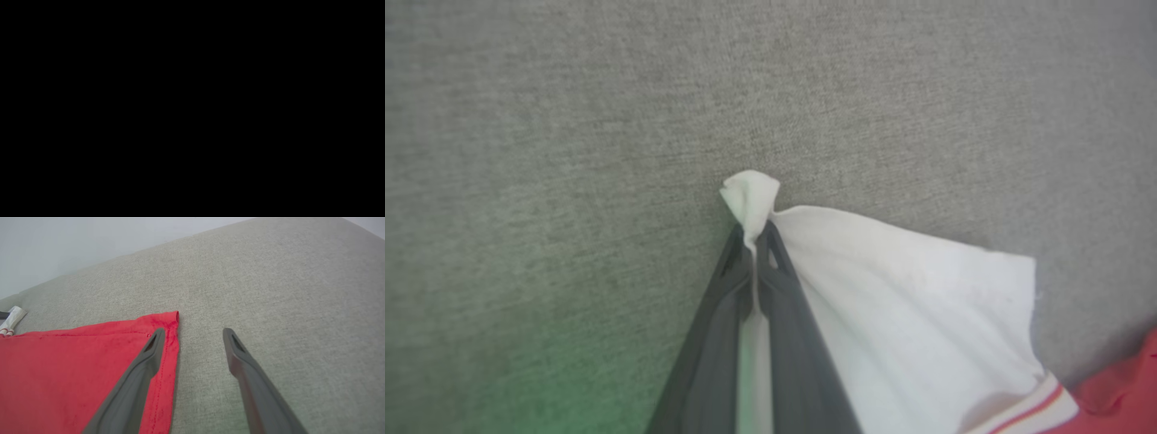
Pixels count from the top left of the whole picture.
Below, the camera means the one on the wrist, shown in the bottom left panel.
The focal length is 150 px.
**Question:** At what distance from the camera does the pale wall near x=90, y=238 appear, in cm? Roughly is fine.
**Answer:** 44 cm

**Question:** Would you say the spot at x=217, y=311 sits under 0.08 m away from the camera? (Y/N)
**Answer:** N

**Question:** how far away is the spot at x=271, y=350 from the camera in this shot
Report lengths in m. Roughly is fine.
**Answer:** 0.13 m

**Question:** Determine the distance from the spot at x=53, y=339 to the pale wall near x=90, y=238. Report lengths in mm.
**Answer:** 396 mm

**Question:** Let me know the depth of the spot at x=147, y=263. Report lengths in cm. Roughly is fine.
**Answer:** 27 cm

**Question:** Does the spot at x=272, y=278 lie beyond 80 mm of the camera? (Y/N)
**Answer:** Y

